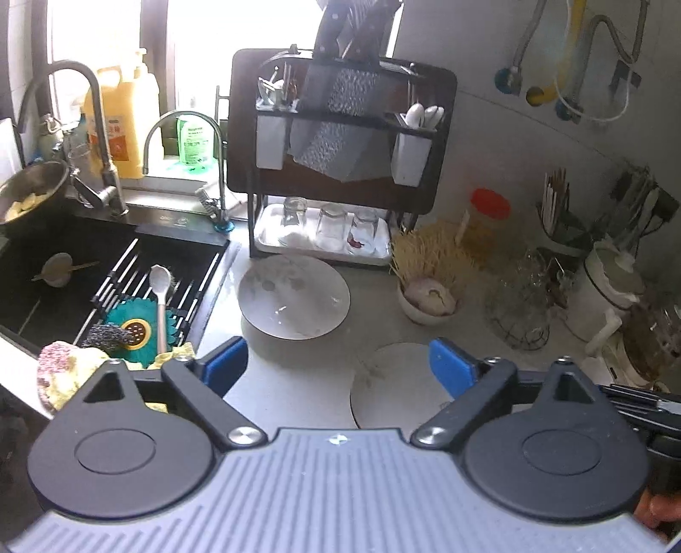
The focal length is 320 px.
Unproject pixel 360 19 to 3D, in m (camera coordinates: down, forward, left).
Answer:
(-0.325, 0.325, -0.025)

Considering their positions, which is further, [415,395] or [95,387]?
[415,395]

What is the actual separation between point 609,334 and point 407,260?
18.49 inches

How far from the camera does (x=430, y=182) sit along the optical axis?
1.908 feet

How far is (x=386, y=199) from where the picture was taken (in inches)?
23.35

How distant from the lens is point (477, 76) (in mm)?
487

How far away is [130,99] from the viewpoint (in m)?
0.517

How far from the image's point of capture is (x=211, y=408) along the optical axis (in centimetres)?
6.8

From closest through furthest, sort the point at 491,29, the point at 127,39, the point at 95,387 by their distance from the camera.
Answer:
the point at 95,387 < the point at 491,29 < the point at 127,39

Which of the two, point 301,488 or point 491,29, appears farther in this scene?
point 491,29

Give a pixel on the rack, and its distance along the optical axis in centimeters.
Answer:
(341,141), 45.4 centimeters

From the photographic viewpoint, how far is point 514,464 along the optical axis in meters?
0.046

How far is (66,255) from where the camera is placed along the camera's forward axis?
25.17 inches

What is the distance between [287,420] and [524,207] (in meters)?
0.665

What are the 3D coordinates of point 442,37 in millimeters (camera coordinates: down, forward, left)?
(-418, 447, -182)

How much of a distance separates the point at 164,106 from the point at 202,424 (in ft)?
2.776

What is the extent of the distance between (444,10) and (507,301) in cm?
54.4

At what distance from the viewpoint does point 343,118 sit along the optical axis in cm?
42.0
